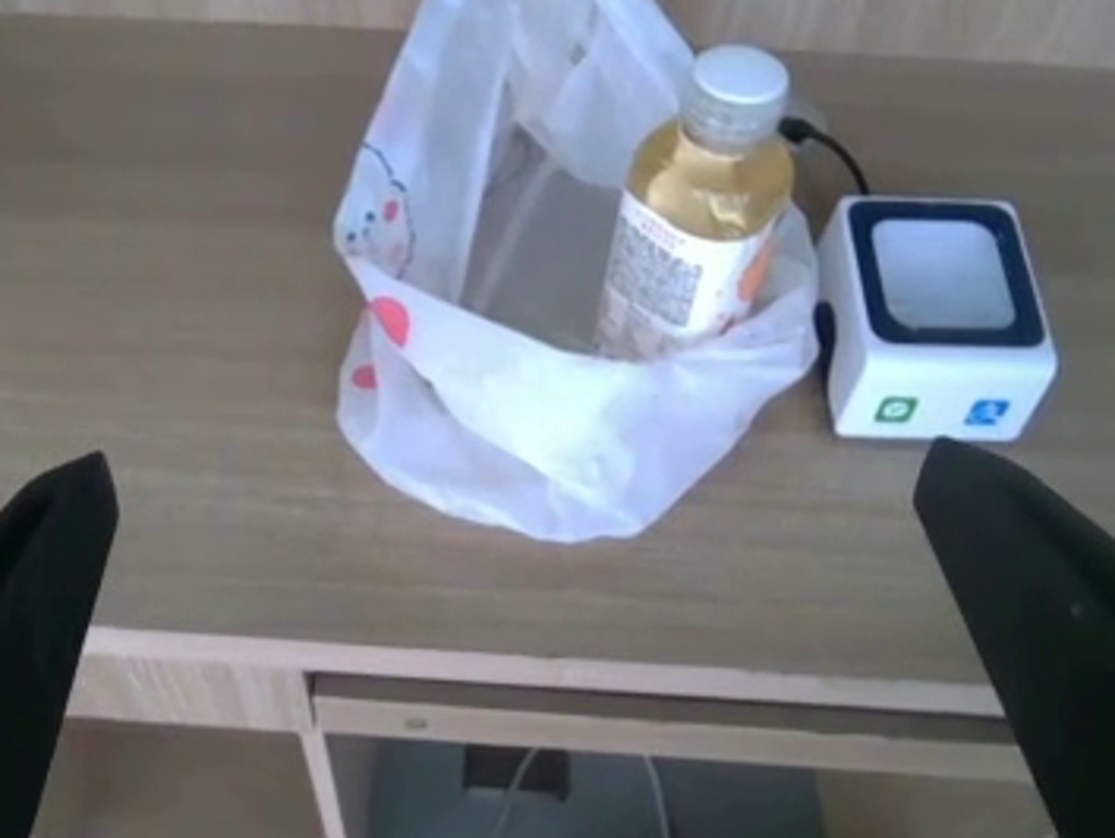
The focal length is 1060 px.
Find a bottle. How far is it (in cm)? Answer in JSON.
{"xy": [713, 162], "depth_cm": 40.7}
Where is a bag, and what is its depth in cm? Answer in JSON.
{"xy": [552, 442], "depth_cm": 43.2}
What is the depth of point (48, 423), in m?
0.515
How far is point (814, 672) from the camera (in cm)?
44.5
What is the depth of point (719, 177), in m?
0.409
